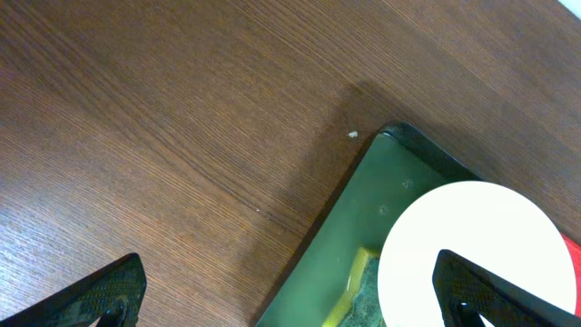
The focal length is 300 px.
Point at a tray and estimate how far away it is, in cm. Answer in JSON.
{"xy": [404, 167], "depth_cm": 32.1}
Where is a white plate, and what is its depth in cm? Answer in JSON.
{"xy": [473, 218], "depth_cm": 28.7}
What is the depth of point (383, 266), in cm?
26.9
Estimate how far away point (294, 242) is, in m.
0.30
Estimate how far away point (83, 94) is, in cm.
27.4
